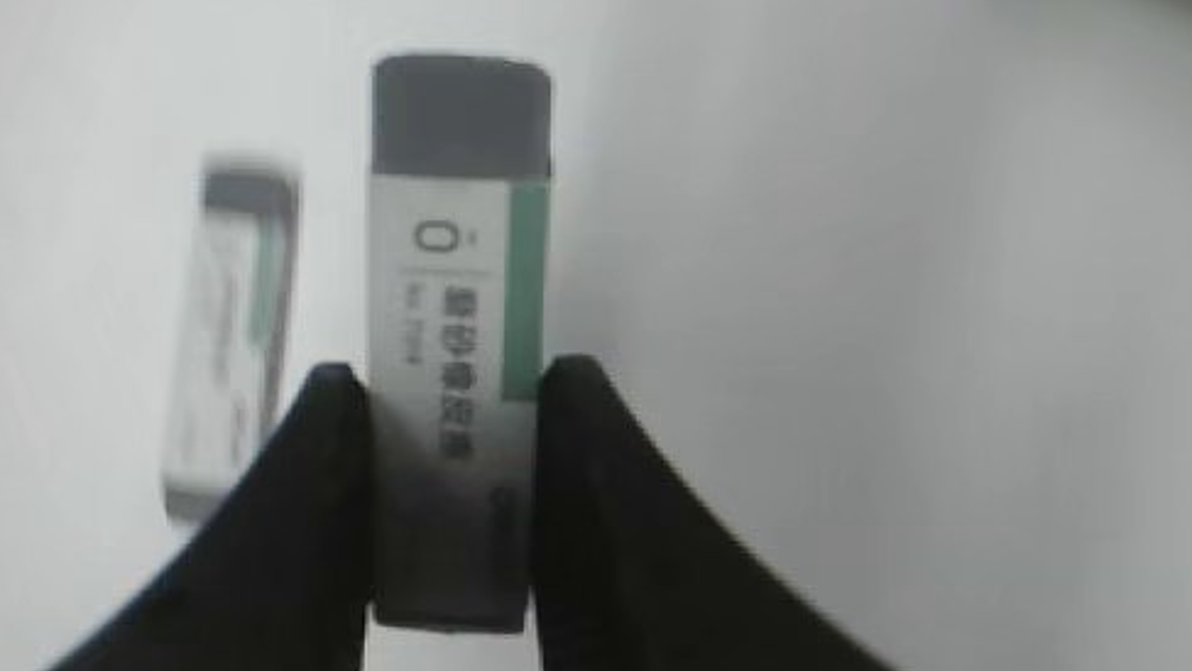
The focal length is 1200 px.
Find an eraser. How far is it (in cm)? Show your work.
Pixel: (461, 280)
Endpoints: (370, 342), (542, 342)
Span in pixels = 542 - 370 = 172 px
True span: about 1.5 cm
Depth = focal length * true span / span in pixels = 1200 * 1.5 / 172 = 10.5 cm
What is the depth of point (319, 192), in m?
0.218
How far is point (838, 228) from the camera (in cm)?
22.1
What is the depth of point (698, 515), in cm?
8.9
